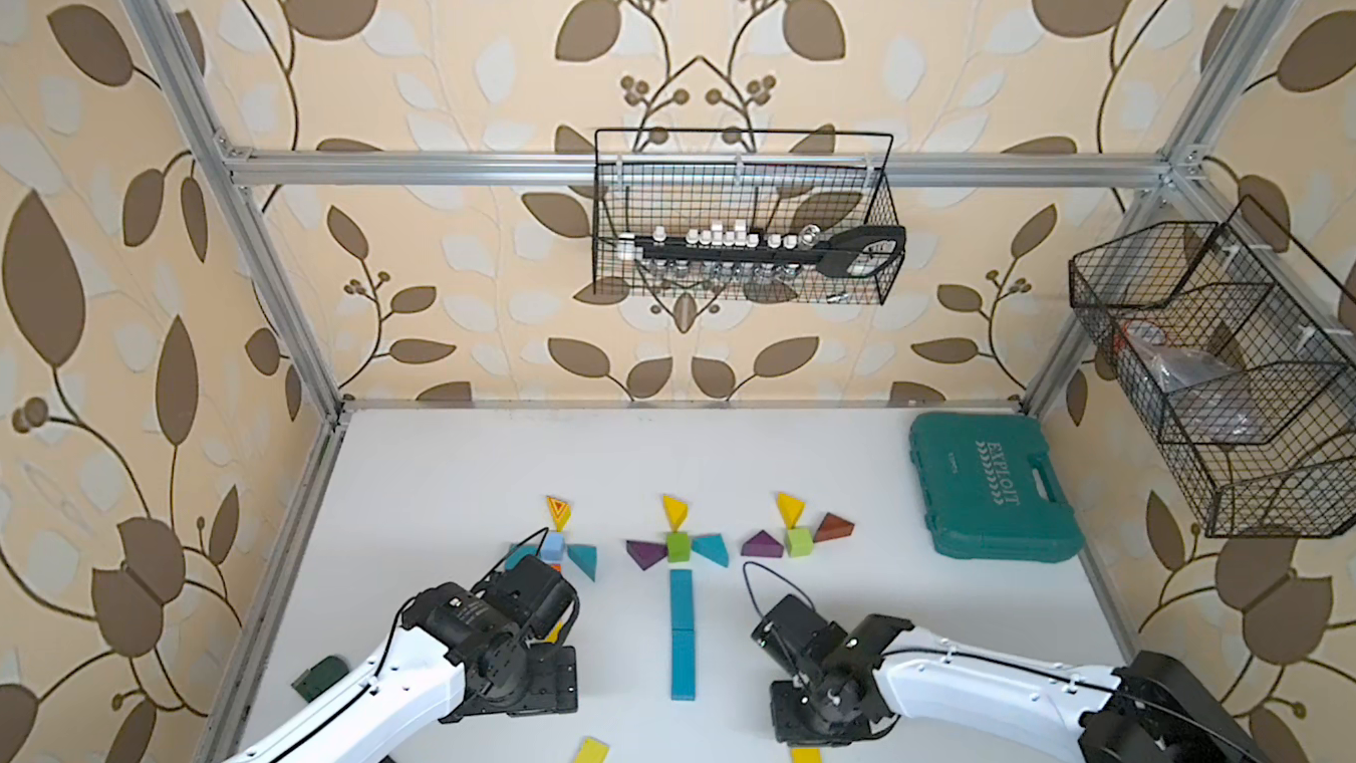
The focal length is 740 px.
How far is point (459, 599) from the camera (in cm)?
57.9
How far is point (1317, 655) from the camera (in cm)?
75.6
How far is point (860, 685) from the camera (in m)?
0.637
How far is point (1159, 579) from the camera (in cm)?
97.7
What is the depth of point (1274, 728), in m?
0.803
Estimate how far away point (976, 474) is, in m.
1.078
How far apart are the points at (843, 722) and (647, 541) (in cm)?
39.3
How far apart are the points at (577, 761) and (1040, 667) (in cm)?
53.3
